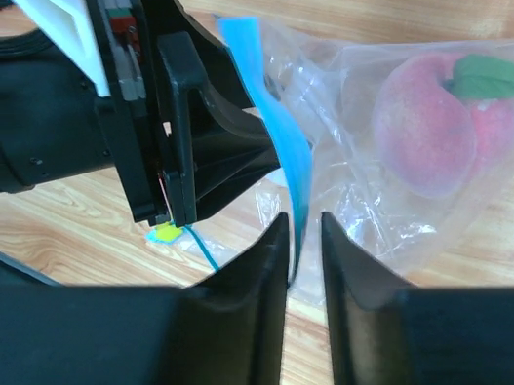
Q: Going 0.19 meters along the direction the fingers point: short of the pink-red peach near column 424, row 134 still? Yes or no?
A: no
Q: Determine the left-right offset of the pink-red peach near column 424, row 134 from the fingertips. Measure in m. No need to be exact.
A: right by 0.07 meters
